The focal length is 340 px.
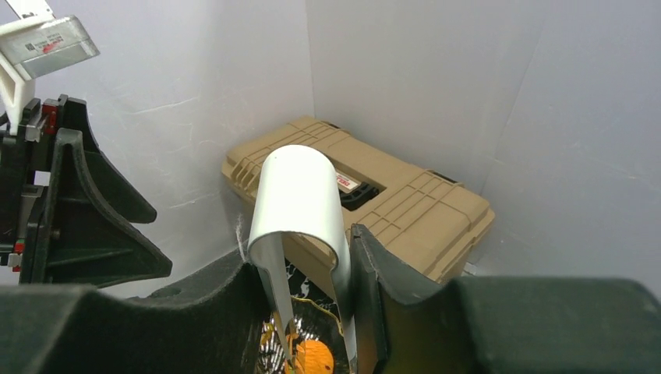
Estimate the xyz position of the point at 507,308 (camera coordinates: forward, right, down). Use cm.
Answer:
(3.2, 1.7, 1.1)

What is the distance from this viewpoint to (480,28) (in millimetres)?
473

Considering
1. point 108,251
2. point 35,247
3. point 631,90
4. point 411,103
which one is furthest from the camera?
point 411,103

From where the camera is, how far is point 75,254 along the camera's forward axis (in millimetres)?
209

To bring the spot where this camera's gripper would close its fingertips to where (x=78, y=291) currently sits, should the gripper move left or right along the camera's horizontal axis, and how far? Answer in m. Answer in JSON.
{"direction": "left", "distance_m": 0.018}

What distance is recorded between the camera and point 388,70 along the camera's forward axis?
60.6cm

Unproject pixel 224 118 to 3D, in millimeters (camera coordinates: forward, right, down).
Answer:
(633, -201, -136)

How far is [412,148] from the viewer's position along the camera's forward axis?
646 millimetres

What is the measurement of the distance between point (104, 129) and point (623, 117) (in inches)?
27.43

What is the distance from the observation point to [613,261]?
1.556ft

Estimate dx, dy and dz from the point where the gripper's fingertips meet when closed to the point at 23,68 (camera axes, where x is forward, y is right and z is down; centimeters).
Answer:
(3.9, -16.5, -8.6)

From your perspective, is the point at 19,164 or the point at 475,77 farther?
the point at 475,77

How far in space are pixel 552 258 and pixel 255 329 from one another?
584mm

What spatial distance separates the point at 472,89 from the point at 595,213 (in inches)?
9.69

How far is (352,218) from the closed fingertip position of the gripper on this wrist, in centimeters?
32.6

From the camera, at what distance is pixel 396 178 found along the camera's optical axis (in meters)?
0.539

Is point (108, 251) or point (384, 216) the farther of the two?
point (384, 216)

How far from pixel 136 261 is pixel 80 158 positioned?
80 mm

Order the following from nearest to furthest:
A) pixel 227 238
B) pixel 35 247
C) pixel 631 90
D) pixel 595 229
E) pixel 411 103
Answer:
pixel 35 247 → pixel 631 90 → pixel 595 229 → pixel 411 103 → pixel 227 238

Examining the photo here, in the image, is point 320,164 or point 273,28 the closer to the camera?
point 320,164

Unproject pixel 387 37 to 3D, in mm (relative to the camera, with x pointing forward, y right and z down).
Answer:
(578, 97, -264)

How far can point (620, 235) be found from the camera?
455 mm

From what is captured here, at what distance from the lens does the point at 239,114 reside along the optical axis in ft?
2.139

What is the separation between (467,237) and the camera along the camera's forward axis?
47.5cm

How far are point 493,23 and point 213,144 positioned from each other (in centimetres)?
50.1

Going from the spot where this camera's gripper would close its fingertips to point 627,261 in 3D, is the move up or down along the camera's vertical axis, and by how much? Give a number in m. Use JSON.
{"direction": "down", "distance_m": 0.080}

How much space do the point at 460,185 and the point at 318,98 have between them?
38.5cm
